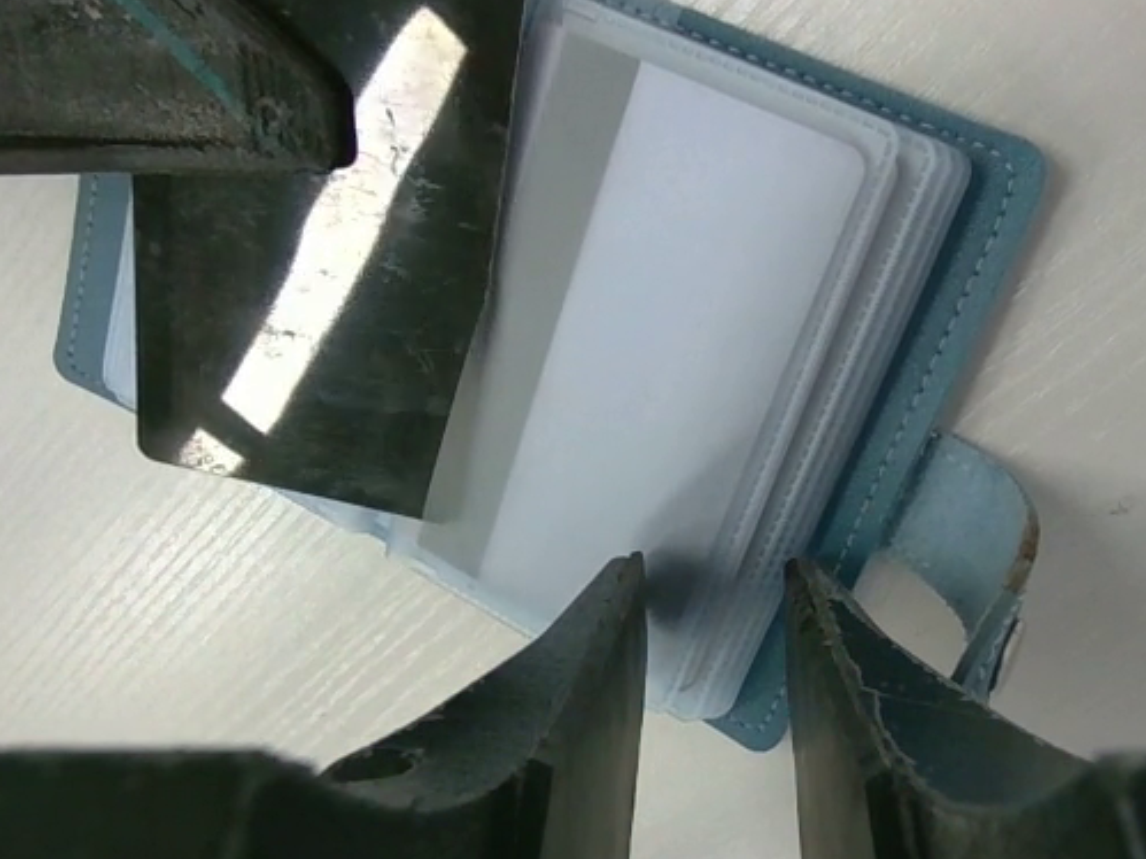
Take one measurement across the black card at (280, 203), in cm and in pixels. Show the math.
True size: about 5.5 cm
Edges: (134, 186), (495, 230)
Size in pixels = sqrt((495 - 134)^2 + (230 - 186)^2) = 364 px
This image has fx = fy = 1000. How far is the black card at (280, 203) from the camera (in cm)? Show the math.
Distance = focal length * true size / size in pixels = 1000 * 5.5 / 364 = 15.1 cm
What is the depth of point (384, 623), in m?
0.192
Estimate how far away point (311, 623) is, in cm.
19.8
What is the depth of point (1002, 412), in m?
0.145
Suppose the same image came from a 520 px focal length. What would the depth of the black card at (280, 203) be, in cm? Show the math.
Distance = focal length * true size / size in pixels = 520 * 5.5 / 364 = 7.9 cm
